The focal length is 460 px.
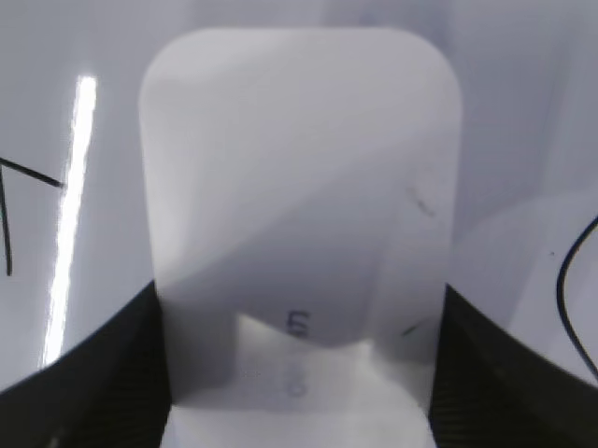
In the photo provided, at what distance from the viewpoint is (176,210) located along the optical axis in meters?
0.09

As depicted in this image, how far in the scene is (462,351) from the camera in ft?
0.29

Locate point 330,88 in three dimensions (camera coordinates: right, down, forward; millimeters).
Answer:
(5, -22, 84)

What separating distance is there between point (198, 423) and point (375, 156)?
74 mm

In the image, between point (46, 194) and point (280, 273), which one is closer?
point (280, 273)

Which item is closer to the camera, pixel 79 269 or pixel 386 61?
pixel 386 61

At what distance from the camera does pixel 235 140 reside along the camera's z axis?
0.09m

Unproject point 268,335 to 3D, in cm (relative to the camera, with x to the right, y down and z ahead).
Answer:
(-0.7, 2.7, 9.8)

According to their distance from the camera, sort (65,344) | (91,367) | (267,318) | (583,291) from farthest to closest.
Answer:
1. (65,344)
2. (583,291)
3. (267,318)
4. (91,367)

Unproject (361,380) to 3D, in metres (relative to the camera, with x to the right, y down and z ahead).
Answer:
(0.013, 0.038, 0.100)

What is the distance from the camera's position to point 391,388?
0.10m

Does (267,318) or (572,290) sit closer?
(267,318)

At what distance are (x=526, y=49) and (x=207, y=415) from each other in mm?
132

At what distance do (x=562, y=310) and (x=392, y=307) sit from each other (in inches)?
3.48

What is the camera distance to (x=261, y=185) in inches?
3.50

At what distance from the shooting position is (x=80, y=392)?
0.229ft

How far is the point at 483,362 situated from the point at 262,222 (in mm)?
47

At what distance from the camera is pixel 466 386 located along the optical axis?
0.281 ft

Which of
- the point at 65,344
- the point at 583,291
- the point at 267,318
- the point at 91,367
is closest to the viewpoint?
the point at 91,367

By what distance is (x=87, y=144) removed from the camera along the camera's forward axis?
16.1 cm

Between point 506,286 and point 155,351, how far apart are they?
113 millimetres

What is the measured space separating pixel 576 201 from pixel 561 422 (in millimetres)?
100

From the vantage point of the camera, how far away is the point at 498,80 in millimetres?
139
